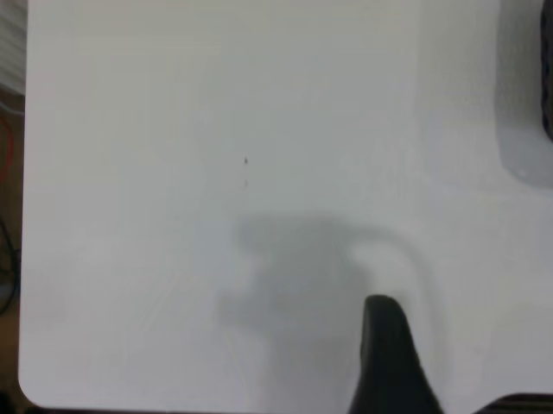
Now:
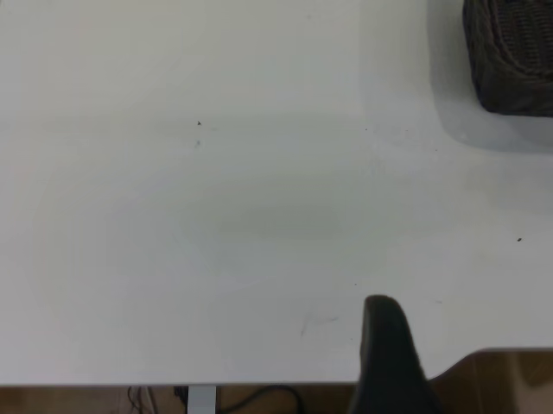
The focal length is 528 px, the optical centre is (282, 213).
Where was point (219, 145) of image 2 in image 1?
[265, 183]
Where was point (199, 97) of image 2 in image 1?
[243, 126]
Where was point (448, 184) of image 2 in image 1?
[498, 229]
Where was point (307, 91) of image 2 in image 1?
[356, 118]
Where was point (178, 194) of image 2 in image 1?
[227, 236]
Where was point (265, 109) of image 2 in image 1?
[311, 141]
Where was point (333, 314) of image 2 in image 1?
hidden
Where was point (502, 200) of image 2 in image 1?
out of view
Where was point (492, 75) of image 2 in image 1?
out of view
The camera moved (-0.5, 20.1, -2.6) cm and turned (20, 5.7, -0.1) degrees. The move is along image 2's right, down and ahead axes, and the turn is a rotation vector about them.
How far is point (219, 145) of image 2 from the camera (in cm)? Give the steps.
Match in image 1: (265, 183)
Lens distortion: small
Without the rotation = (265, 183) rotated by (-20, -5.7, 0.1) degrees = (210, 373)
Shift in y = 373 - 145 = 228 px
Pixels from centre = 373 - 213 = 160 px
Depth = (focal length × move down - pixels from centre × move ahead) / shift = (528 × 20.1 - 160 × (-2.6)) / 228 = (10612.8 - (-416)) / 228 = 11028.8 / 228 = 48.4 cm
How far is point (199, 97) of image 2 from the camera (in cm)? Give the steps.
Match in image 1: (243, 126)
Lens distortion: small
Without the rotation = (243, 126) rotated by (-20, -5.7, 0.1) degrees = (189, 312)
Shift in y = 312 - 97 = 215 px
Pixels from centre = 312 - 213 = 99 px
Depth = (focal length × move down - pixels from centre × move ahead) / shift = (528 × 20.1 - 99 × (-2.6)) / 215 = (10612.8 - (-257.4)) / 215 = 10870.2 / 215 = 50.6 cm
